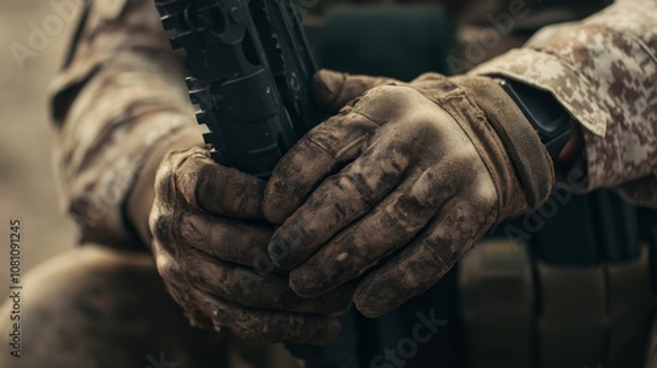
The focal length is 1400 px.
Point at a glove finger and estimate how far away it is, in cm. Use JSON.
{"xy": [376, 233], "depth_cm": 85.4}
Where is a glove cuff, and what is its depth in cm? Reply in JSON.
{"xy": [513, 136], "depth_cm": 90.2}
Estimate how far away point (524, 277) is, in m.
1.092
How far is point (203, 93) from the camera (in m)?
0.878
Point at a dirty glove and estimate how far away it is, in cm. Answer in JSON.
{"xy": [400, 184], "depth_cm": 86.1}
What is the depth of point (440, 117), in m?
0.872
